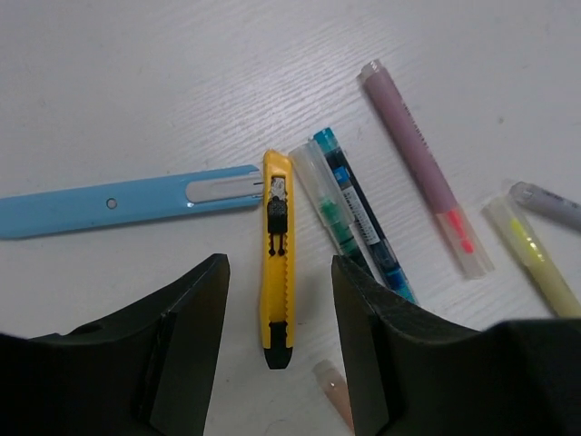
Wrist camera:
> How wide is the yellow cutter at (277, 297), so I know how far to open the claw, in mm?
about 14 mm
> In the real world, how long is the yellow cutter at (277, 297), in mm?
about 102 mm
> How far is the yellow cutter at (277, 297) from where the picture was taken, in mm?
about 168 mm
